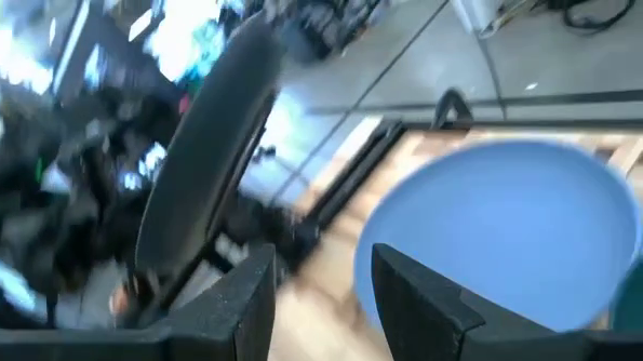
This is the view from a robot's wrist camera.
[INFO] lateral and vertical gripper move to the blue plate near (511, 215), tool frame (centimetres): 16 right, 5 down
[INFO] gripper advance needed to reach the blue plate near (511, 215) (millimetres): 149
